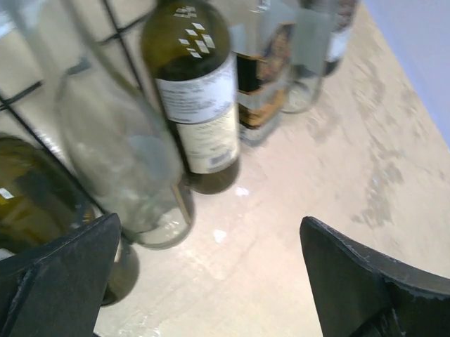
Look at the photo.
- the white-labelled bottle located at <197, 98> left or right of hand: Left.
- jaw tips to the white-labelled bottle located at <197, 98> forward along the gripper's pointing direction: 11.8 cm.
